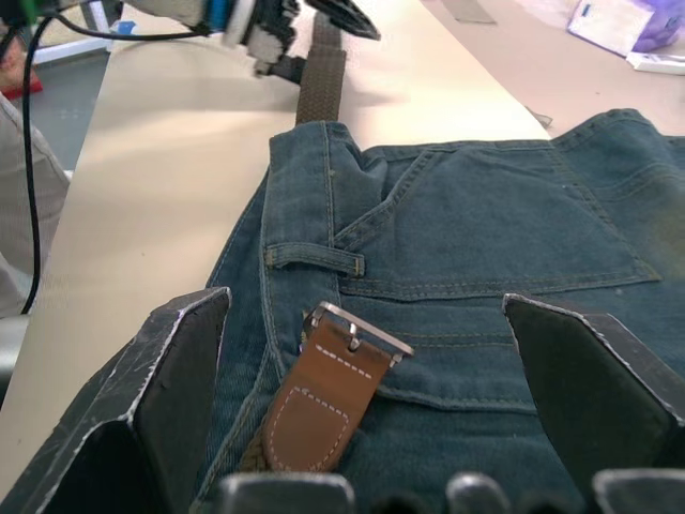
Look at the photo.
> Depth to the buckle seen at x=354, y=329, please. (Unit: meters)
0.156 meters
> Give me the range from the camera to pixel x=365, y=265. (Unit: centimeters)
23.2 centimeters
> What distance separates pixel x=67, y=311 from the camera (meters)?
0.210 meters
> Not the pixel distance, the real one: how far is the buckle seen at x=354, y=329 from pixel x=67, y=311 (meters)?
0.153 meters
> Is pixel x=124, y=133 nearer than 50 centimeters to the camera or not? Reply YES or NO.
YES
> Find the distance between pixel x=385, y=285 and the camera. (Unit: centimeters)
22.5 centimeters
